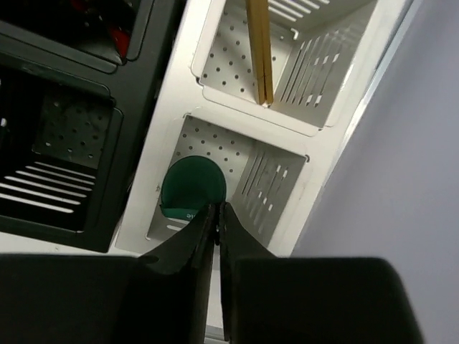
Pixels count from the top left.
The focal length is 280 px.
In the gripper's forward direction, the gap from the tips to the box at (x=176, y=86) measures 4.2 centimetres.
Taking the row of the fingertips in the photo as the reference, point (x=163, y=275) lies below it.
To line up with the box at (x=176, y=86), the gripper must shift left.
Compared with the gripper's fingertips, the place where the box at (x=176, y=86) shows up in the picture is higher.
